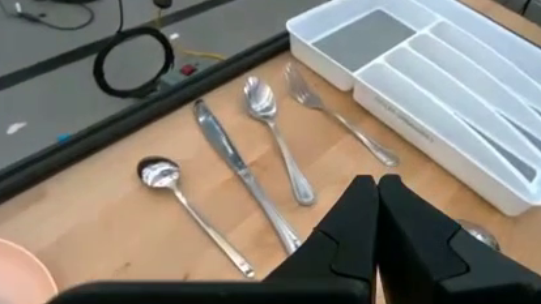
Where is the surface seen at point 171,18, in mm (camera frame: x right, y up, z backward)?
(-445, 615, -1990)

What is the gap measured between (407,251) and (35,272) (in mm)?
375

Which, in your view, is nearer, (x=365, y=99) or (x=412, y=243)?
(x=412, y=243)

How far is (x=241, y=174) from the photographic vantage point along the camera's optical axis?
459 millimetres

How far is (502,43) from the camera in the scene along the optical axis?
0.617 meters

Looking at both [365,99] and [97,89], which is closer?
[365,99]

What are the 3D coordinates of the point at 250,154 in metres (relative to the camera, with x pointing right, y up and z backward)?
(-0.020, -0.002, -0.480)

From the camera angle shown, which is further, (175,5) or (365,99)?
(175,5)

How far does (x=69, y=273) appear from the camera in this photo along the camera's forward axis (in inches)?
15.18

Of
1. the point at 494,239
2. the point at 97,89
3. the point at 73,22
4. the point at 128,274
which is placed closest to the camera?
the point at 128,274

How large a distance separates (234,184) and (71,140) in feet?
0.545

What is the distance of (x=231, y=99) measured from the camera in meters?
0.529

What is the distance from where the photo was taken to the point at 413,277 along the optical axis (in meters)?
0.067

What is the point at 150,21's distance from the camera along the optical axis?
6.471 feet

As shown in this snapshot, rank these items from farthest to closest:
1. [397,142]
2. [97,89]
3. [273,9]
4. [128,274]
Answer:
[273,9]
[97,89]
[397,142]
[128,274]

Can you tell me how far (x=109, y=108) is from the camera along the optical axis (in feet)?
5.381

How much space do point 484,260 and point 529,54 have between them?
67.0cm

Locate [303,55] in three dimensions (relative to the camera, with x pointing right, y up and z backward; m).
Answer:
(0.046, 0.131, -0.566)

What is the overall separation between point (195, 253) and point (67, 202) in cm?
13.0

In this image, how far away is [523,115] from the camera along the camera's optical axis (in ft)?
1.772

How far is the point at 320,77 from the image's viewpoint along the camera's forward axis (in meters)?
0.567

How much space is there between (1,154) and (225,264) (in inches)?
53.37

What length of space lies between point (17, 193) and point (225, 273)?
20.7cm
